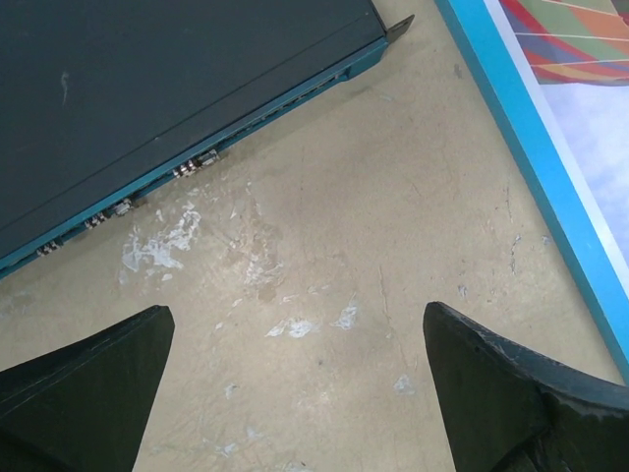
What's the remaining forward stroke to the blue frame rail at (529,135)? [centimeters] A rough figure will do. Leave out the unit.

17

Tell me which way, left or right, the TCP should go for the blue frame rail at (529,135).

right

